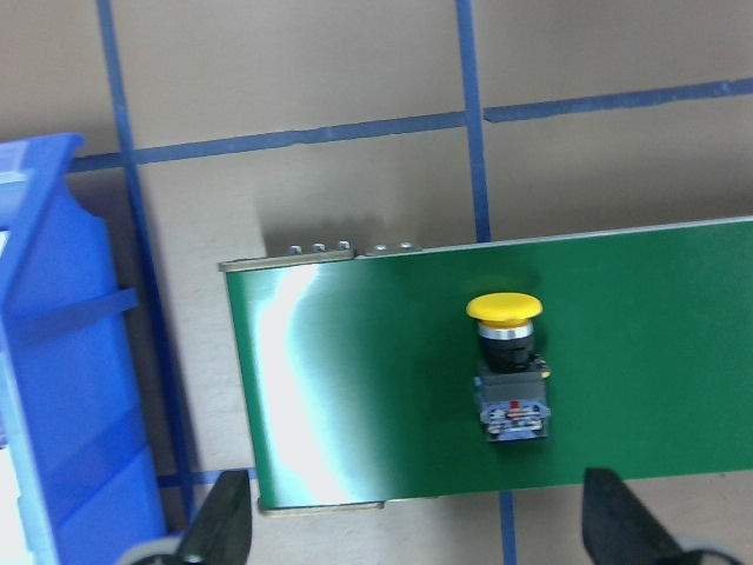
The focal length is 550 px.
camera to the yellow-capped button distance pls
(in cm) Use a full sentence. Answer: Relative to the camera, the yellow-capped button sits at a depth of 30.0 cm.
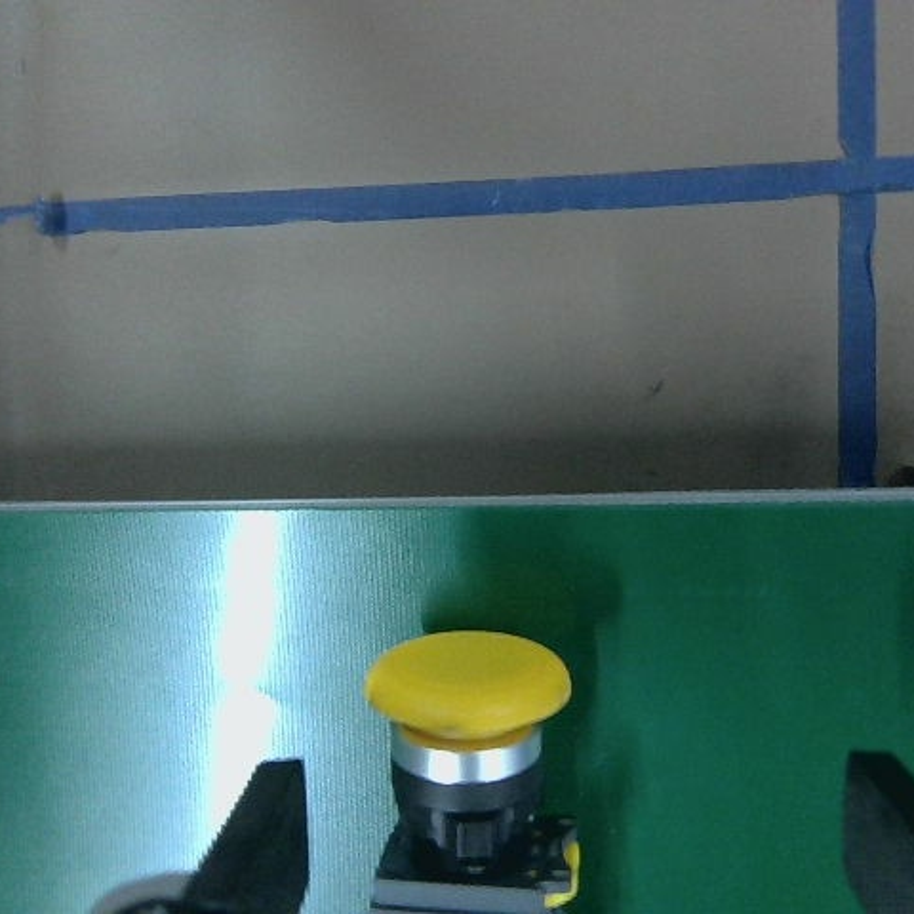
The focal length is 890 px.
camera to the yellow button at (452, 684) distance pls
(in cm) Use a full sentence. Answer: Relative to the camera, the yellow button at (452, 684) sits at a depth of 16.6 cm.
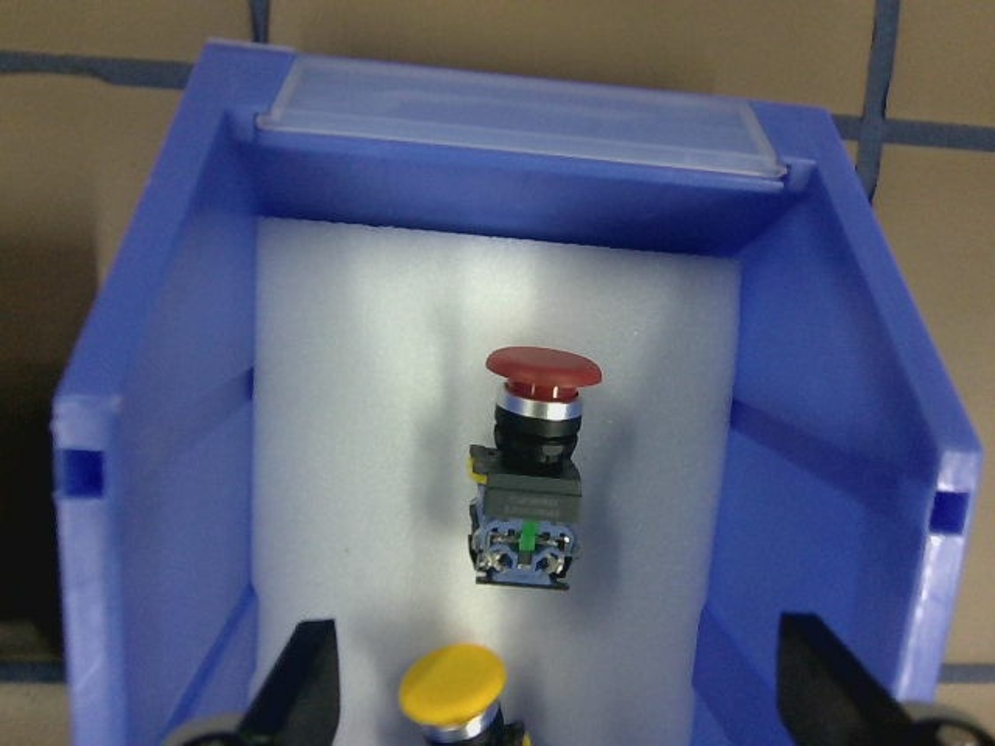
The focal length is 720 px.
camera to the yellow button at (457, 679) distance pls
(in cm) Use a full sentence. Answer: Relative to the camera, the yellow button at (457, 679) sits at a depth of 25.7 cm.
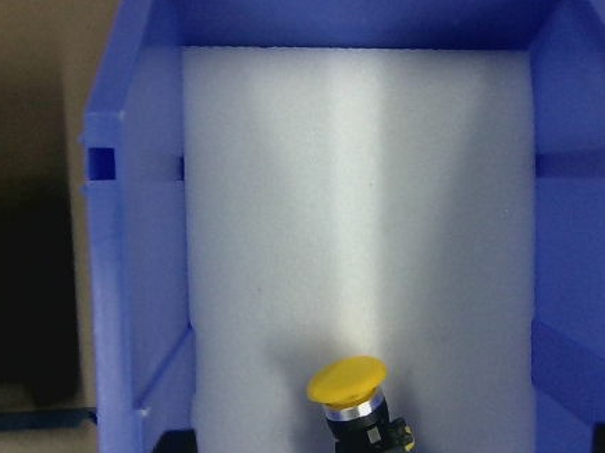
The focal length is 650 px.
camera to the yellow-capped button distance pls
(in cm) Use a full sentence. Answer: Relative to the camera, the yellow-capped button sits at a depth of 30.0 cm.
